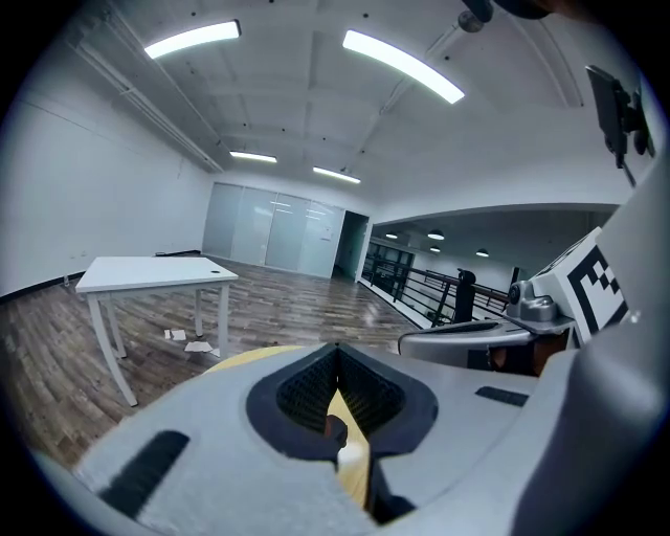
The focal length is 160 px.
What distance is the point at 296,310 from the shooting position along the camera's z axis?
239.1 centimetres

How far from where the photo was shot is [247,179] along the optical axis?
4215 mm

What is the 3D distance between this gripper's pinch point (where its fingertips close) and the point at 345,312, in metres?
2.723

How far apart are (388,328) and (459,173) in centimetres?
299.3

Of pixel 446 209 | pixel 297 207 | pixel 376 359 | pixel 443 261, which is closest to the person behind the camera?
pixel 376 359

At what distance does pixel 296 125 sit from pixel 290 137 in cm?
51.6

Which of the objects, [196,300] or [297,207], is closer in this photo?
[196,300]

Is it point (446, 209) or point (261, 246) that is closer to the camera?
point (446, 209)

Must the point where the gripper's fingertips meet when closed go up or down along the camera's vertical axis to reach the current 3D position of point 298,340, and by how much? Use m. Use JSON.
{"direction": "down", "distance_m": 0.780}

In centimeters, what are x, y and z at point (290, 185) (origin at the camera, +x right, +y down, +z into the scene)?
(-139.9, -252.2, 451.4)

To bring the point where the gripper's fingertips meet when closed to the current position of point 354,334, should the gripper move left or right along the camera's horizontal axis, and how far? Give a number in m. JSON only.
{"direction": "right", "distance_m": 0.249}

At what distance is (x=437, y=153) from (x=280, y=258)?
4.893 metres

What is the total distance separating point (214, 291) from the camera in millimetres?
2198

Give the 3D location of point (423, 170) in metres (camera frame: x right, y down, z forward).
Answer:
(2.038, -2.242, 3.055)

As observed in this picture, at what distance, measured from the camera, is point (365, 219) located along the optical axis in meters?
5.233

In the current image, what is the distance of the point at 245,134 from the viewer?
3.214 meters

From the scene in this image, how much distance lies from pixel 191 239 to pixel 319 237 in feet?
12.890

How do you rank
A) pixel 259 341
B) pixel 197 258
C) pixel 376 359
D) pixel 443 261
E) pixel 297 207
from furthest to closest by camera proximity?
pixel 297 207, pixel 443 261, pixel 259 341, pixel 197 258, pixel 376 359

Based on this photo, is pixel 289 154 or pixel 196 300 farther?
pixel 289 154

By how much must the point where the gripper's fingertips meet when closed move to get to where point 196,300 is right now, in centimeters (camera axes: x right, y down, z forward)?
(-126.4, 25.8, 103.0)

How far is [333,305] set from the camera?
294.1cm

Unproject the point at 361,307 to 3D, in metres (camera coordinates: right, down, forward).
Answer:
(0.532, 0.828, 3.128)

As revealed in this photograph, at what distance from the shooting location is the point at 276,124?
9.541 feet

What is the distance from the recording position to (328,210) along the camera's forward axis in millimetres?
4833

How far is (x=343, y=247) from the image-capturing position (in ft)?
19.285

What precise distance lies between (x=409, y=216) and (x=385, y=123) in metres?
2.186

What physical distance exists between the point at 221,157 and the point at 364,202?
489.2cm
